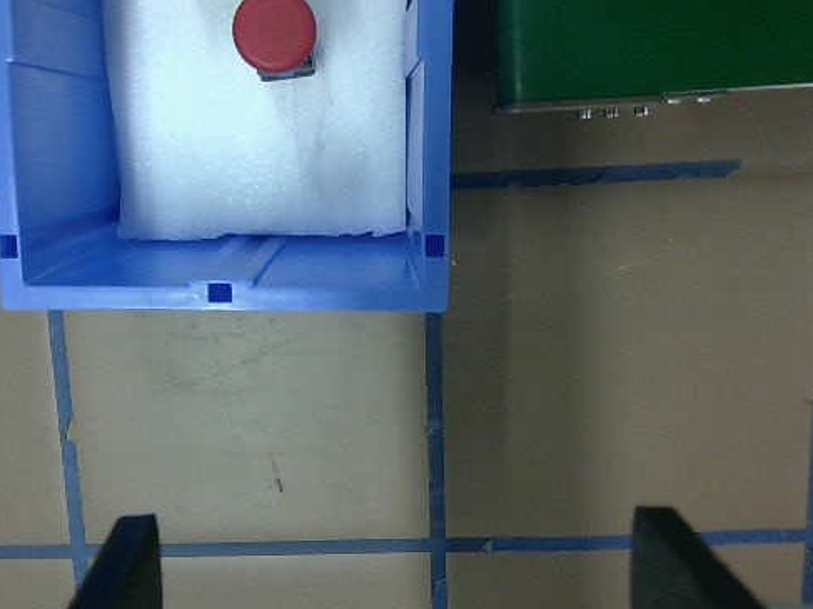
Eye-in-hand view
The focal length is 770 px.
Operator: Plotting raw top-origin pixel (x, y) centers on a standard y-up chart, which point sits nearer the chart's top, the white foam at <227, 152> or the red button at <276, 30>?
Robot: The white foam
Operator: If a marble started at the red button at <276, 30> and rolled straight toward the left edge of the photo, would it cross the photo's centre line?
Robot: No
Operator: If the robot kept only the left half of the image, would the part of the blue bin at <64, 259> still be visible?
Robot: Yes
